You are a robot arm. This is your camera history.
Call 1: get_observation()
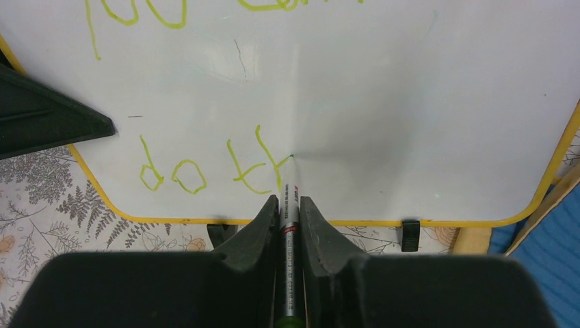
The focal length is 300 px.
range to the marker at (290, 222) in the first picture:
11.6 centimetres
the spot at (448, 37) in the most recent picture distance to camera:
15.3 centimetres
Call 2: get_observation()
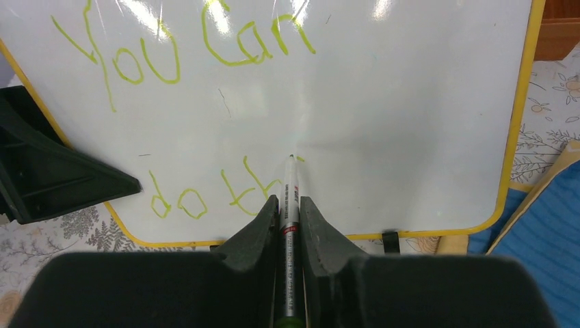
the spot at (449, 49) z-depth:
17.1 centimetres
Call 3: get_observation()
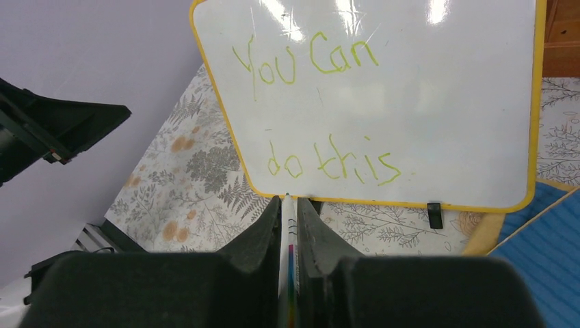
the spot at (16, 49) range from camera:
56.7 centimetres
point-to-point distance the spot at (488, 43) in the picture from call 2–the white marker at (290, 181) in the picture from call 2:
13.7 centimetres
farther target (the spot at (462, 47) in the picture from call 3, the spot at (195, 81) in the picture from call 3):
the spot at (195, 81) in the picture from call 3
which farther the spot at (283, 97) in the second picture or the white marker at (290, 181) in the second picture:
the spot at (283, 97) in the second picture
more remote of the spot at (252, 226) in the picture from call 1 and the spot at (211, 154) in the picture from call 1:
the spot at (211, 154) in the picture from call 1
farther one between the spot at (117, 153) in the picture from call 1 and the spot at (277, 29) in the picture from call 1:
the spot at (117, 153) in the picture from call 1
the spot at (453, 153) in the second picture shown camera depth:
20.7 centimetres
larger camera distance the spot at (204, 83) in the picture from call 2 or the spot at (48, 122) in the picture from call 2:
the spot at (48, 122) in the picture from call 2
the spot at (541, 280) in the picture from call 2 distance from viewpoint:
21.9 centimetres
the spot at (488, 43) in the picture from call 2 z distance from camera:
16.6 centimetres
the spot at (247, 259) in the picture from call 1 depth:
7.2 centimetres
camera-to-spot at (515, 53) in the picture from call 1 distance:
15.4 centimetres
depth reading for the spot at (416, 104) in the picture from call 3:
27.9 centimetres
